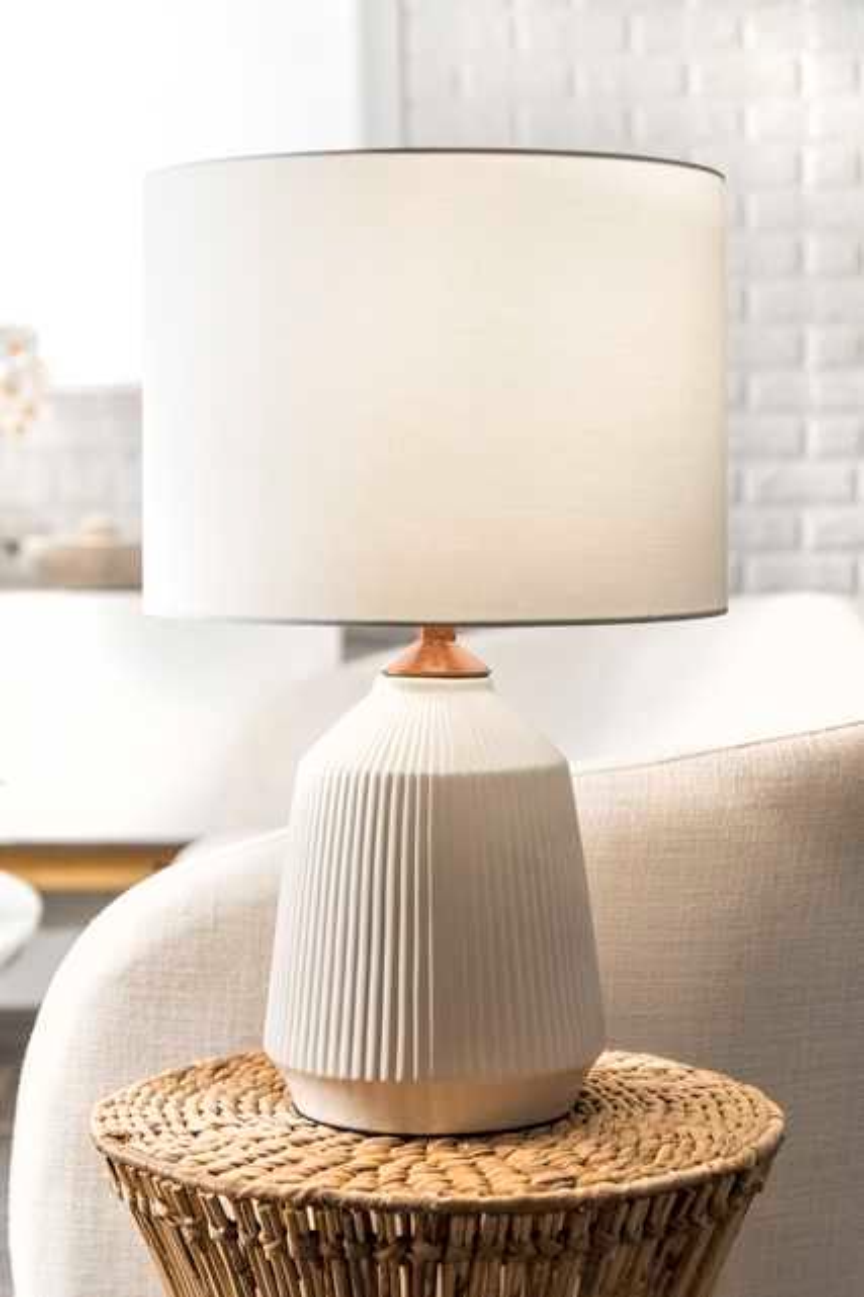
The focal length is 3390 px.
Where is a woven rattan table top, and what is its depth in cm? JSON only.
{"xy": [440, 1174], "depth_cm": 207.1}
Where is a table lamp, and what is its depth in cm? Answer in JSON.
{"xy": [436, 506], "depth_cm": 203.7}
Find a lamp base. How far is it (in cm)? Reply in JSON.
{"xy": [436, 919], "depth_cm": 211.0}
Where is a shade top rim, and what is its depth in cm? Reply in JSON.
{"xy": [440, 150], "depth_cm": 201.2}
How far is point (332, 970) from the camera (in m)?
2.13
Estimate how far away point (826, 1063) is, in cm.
249.9
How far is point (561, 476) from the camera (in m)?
2.05
